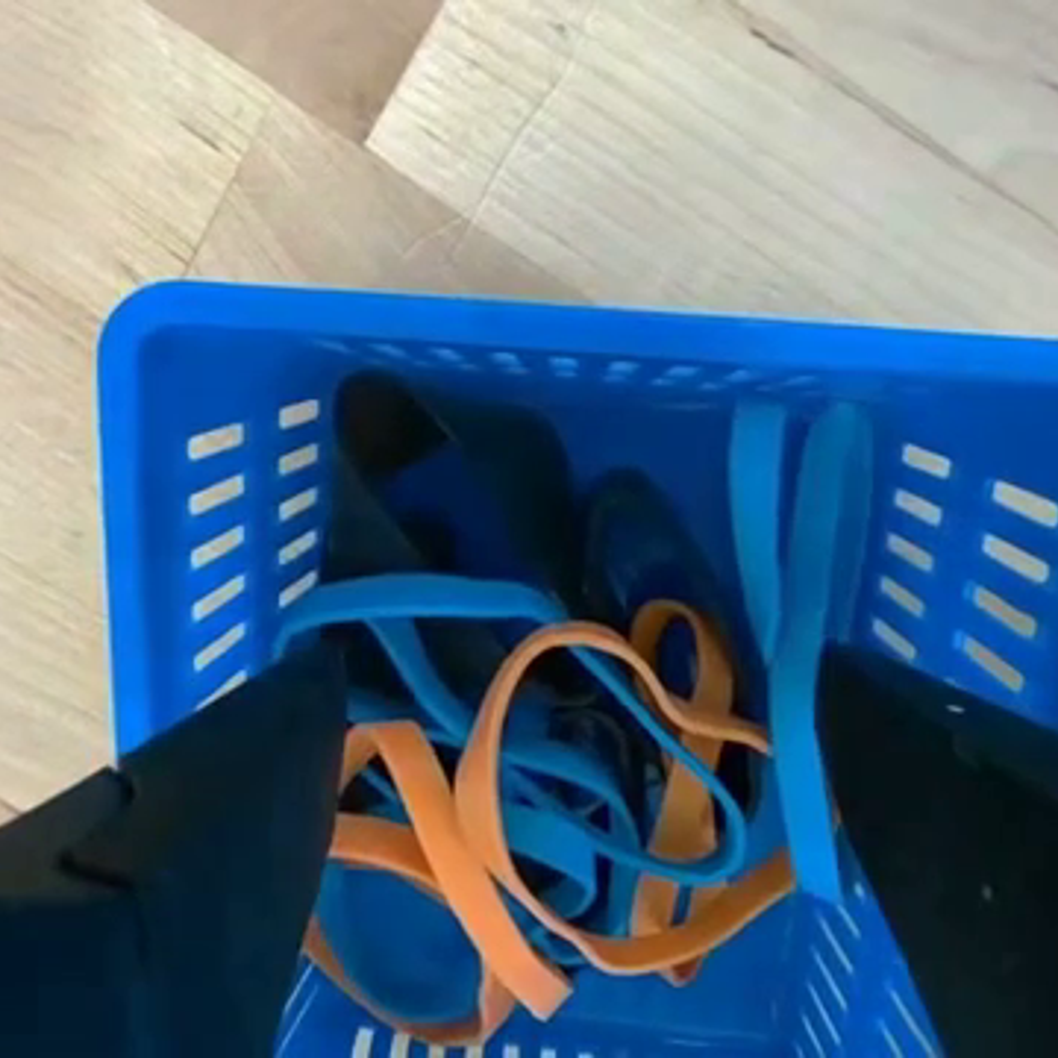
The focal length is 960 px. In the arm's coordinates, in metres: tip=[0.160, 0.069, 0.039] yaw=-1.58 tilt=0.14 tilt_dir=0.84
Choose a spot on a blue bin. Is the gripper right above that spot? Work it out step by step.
Blue bin: at (630, 336)
Going straight down, the gripper lands at: (598, 608)
Offset right in the image ≈ 0.003 m
Offset up in the image ≈ 0.040 m
Image right, in the arm's axes = (cos(yaw), sin(yaw)) = (cos(-1.58), sin(-1.58)) = (-0.009, -1.000)
Image up, in the arm's axes = (-sin(yaw), cos(yaw)) = (1.000, -0.009)
Move = offset right * image right + offset up * image up = 0.003 * (-0.009, -1.000) + 0.040 * (1.000, -0.009) = (0.040, -0.003) m
Goal = tip + move = (0.160, 0.069) + (0.040, -0.003) = (0.200, 0.066) m
Distance to move = sqrt(0.040^2 + (-0.003)^2) = 0.040 m
Lined up (within 0.02 m)? 0.040 >= 0.02, so no
